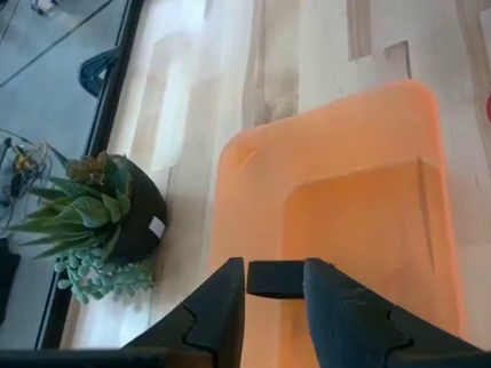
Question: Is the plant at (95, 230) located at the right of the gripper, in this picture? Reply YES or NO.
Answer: NO

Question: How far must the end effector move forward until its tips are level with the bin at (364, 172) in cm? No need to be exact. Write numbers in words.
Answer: Fourteen centimetres

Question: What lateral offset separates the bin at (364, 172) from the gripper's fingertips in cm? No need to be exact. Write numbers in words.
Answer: Right seven centimetres

